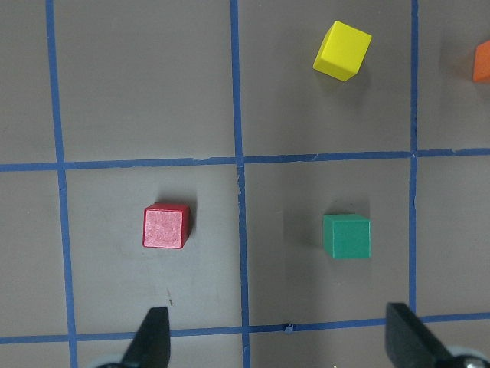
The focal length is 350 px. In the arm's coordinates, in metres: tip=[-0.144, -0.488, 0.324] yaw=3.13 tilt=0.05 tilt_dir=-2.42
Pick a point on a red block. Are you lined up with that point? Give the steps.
Red block: pixel (165, 225)
Where the gripper would land: (247, 210)
Gap right in the picture ≈ -0.103 m
Gap up in the picture ≈ -0.011 m
Picture right, in the arm's axes = (cos(yaw), sin(yaw)) = (cos(3.13), sin(3.13)) = (-1.000, 0.012)
Picture up, in the arm's axes = (-sin(yaw), cos(yaw)) = (-0.012, -1.000)
Move = gap right * picture right + gap up * picture up = -0.103 * (-1.000, 0.012) + (-0.011) * (-0.012, -1.000) = (0.103, 0.010) m
Target = tip + move = (-0.144, -0.488) + (0.103, 0.010) = (-0.041, -0.478) m
Length of the move = sqrt(0.103^2 + 0.010^2) = 0.103 m
Lined up (within 0.02 m)? 0.103 >= 0.02, so no
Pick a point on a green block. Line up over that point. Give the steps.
Green block: pixel (346, 231)
Where the gripper would land: (247, 210)
Gap right in the picture ≈ 0.123 m
Gap up in the picture ≈ -0.024 m
Picture right, in the arm's axes = (cos(yaw), sin(yaw)) = (cos(3.13), sin(3.13)) = (-1.000, 0.012)
Picture up, in the arm's axes = (-sin(yaw), cos(yaw)) = (-0.012, -1.000)
Move = gap right * picture right + gap up * picture up = 0.123 * (-1.000, 0.012) + (-0.024) * (-0.012, -1.000) = (-0.123, 0.025) m
Target = tip + move = (-0.144, -0.488) + (-0.123, 0.025) = (-0.267, -0.463) m
Length of the move = sqrt((-0.123)^2 + 0.025^2) = 0.126 m
Lined up already (within 0.02 m)? 0.126 >= 0.02, so no
